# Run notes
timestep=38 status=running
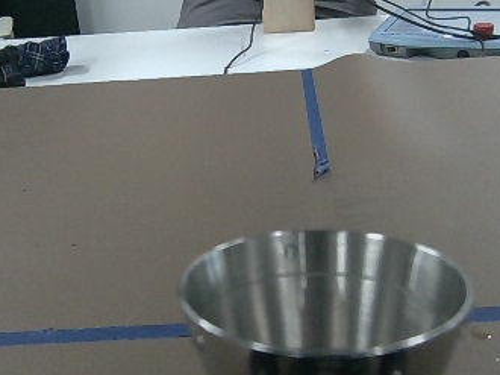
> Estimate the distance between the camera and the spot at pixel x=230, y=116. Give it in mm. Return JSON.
{"estimate_mm": 576}
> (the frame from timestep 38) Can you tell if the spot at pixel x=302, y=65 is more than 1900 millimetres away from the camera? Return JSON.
{"estimate": false}
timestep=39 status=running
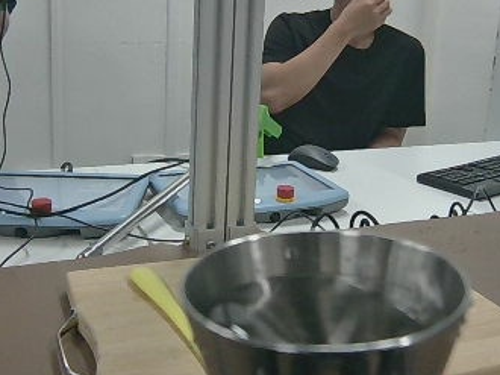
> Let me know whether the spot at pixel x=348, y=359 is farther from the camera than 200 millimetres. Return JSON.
{"estimate": false}
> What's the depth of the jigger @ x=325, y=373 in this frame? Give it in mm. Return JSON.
{"estimate_mm": 98}
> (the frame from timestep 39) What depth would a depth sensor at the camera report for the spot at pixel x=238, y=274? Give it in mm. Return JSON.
{"estimate_mm": 136}
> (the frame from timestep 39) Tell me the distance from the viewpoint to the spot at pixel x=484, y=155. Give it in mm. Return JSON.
{"estimate_mm": 1586}
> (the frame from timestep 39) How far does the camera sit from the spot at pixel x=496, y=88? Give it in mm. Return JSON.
{"estimate_mm": 2413}
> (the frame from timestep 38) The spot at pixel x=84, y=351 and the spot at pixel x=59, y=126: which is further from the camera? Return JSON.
{"estimate": "spot at pixel x=59, y=126"}
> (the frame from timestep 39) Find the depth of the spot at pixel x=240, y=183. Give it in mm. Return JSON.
{"estimate_mm": 689}
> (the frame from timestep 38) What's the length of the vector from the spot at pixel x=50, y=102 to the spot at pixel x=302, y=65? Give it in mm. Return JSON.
{"estimate_mm": 499}
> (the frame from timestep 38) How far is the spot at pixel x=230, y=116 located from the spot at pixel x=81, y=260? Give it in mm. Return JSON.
{"estimate_mm": 227}
